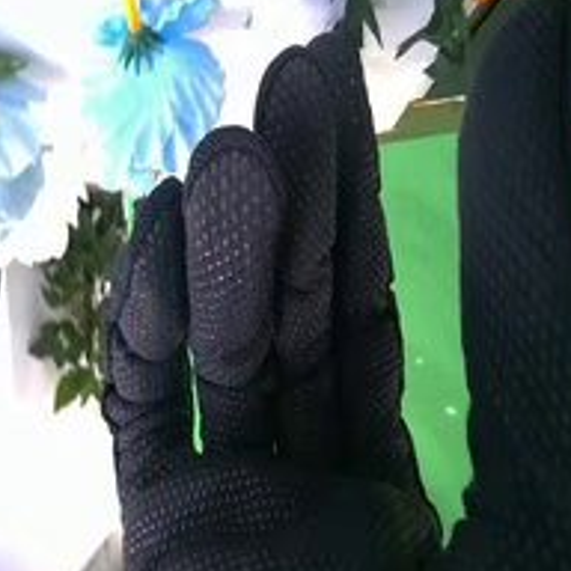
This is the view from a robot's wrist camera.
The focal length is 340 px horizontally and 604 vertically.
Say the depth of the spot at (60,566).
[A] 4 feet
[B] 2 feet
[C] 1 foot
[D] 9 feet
[D]
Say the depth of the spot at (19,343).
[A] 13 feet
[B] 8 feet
[B]
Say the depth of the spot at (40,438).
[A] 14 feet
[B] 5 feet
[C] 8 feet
[C]
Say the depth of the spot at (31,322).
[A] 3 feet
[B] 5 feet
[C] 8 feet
[C]
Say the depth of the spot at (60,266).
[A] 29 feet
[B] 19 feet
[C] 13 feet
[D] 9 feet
[D]
